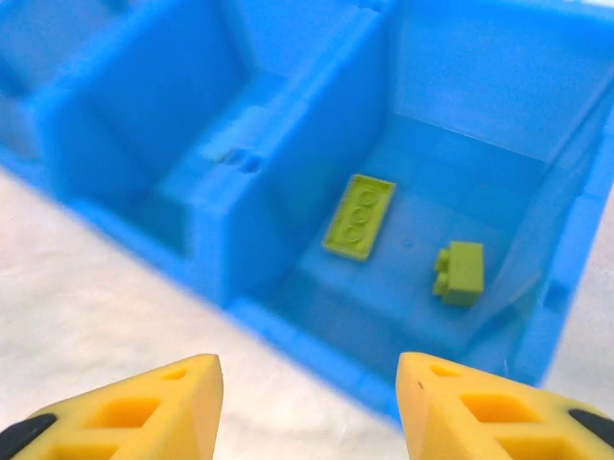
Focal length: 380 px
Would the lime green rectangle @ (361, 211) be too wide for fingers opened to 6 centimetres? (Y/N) N.
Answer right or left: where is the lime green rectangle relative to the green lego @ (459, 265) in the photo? Left.
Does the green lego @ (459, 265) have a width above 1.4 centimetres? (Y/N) Y.
